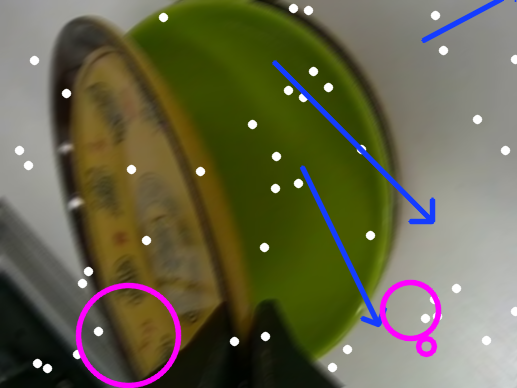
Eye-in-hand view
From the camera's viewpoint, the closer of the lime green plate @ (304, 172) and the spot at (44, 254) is the lime green plate @ (304, 172).
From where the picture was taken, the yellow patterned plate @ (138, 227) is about 8 inches away.
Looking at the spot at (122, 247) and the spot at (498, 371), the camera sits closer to the spot at (498, 371).
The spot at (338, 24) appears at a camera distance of 8 inches.
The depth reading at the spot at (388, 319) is 8 inches.
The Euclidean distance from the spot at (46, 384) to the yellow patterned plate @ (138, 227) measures 7 inches.
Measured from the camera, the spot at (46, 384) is 12 inches away.
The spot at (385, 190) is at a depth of 7 inches.
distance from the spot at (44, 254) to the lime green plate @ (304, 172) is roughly 8 inches
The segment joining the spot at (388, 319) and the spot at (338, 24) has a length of 5 inches.
